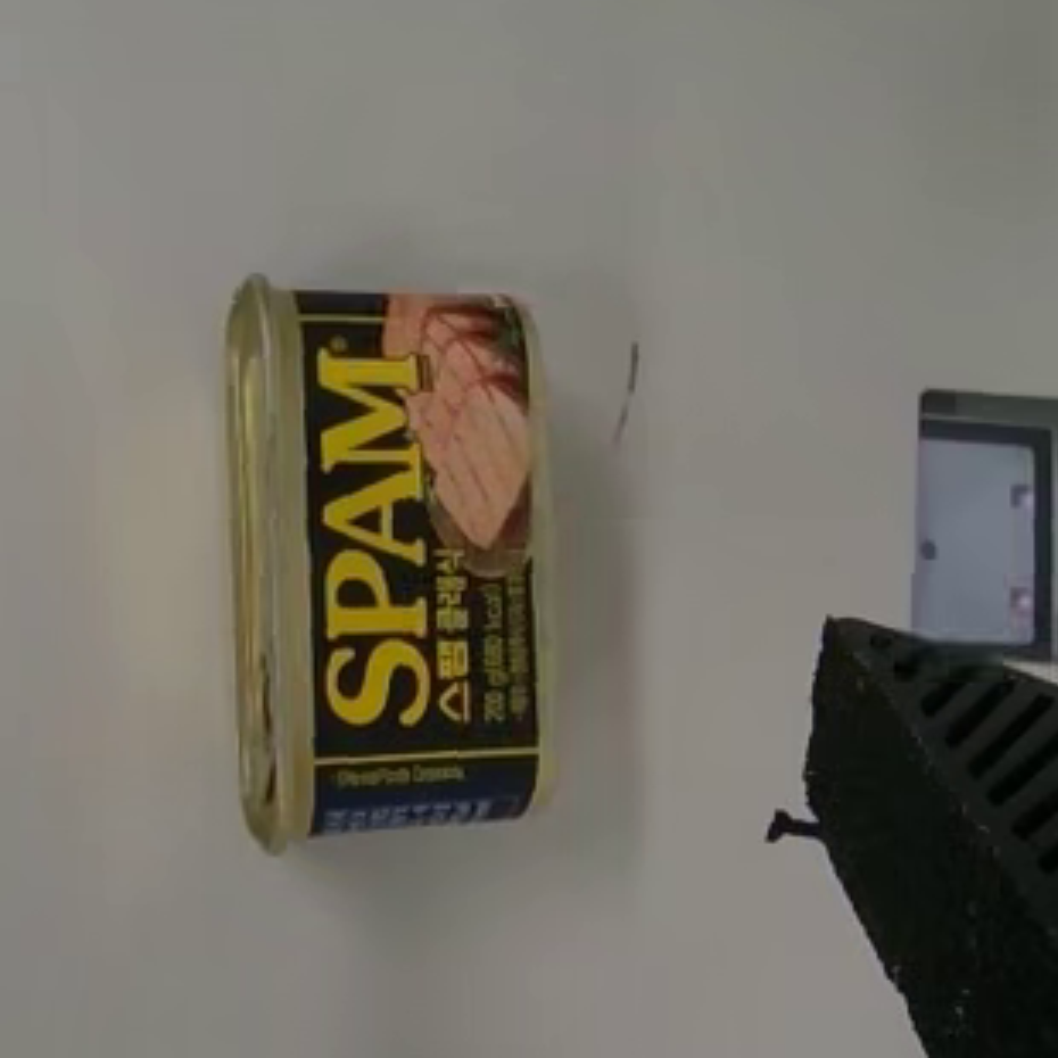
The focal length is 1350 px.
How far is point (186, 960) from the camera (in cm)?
27.6
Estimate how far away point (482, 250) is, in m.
0.284
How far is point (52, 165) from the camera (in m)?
0.265
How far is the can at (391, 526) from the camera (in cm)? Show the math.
Physical size ≈ 9.2 cm
Opposite edges: (384, 294), (401, 826)
Size in pixels = sqrt((401 - 384)^2 + (826 - 294)^2) = 532 px
Depth = focal length * physical size / size in pixels = 1350 * 9.2 / 532 = 23.3 cm
